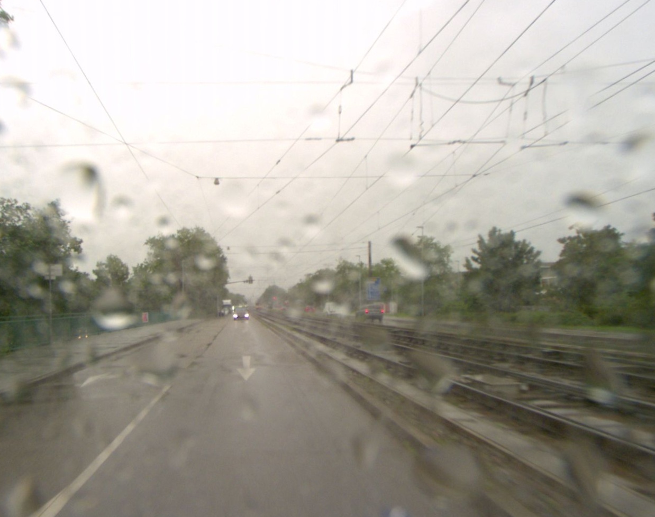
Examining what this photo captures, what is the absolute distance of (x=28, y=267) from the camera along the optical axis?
18.3 metres

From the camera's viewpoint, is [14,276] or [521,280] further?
[521,280]

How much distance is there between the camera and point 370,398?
7848mm

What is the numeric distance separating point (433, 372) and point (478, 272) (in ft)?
84.5

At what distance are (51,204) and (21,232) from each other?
4.17 metres

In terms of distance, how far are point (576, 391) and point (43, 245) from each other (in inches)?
786

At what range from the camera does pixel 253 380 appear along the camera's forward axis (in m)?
10.5

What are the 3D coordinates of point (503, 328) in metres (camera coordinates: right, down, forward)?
(10.83, 4.66, 32.72)

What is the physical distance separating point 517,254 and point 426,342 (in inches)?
654

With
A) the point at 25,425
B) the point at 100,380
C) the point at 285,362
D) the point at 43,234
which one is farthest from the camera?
the point at 43,234

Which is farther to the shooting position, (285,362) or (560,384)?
(285,362)

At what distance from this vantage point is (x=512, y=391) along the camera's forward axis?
864 cm

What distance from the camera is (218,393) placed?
29.1 feet

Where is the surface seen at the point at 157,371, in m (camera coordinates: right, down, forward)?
(-4.66, 3.04, 12.22)

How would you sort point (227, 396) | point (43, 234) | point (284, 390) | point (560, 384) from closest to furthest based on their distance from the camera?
1. point (227, 396)
2. point (284, 390)
3. point (560, 384)
4. point (43, 234)

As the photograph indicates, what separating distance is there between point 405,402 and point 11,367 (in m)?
11.7

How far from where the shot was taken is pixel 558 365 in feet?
42.3

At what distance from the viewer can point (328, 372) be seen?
35.5ft

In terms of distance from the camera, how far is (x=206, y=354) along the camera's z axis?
53.2 ft

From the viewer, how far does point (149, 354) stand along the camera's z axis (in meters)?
16.3

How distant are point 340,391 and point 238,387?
2217 millimetres

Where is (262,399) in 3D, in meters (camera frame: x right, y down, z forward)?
(-1.23, 2.55, 8.40)

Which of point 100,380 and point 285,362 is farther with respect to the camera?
point 285,362
